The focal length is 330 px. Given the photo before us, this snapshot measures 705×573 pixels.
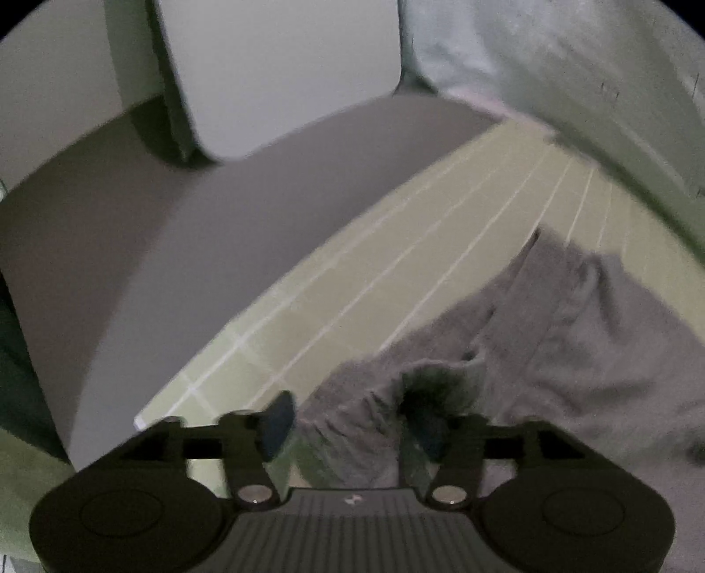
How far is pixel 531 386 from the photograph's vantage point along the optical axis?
21.5cm

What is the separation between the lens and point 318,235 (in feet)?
0.948

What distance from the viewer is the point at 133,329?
0.746 ft

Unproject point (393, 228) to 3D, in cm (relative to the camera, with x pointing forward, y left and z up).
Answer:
(29.6, -2.0, 8.0)

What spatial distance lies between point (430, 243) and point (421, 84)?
0.429 metres

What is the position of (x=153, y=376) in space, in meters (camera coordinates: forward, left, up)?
(0.209, 0.164, -0.045)

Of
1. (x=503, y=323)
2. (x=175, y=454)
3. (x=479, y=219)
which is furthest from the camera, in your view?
(x=479, y=219)

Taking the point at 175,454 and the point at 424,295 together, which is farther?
the point at 424,295

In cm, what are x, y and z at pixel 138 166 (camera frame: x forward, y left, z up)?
(31.6, 29.7, 19.1)

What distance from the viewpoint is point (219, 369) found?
0.217 metres

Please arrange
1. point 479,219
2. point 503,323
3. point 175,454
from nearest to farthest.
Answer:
point 175,454 → point 503,323 → point 479,219

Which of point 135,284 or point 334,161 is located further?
point 334,161

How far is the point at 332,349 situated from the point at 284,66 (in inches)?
14.08

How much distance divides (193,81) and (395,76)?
0.367 metres

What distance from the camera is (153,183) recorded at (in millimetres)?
314

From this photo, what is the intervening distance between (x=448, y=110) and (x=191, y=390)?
1.739 feet

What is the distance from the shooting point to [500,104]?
0.462 m

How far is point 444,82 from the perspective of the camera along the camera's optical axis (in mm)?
478

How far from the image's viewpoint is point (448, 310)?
24.7 cm

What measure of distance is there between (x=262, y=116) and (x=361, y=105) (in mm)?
185

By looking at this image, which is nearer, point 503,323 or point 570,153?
point 503,323

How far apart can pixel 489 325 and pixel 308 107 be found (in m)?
0.371

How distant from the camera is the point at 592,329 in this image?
245mm
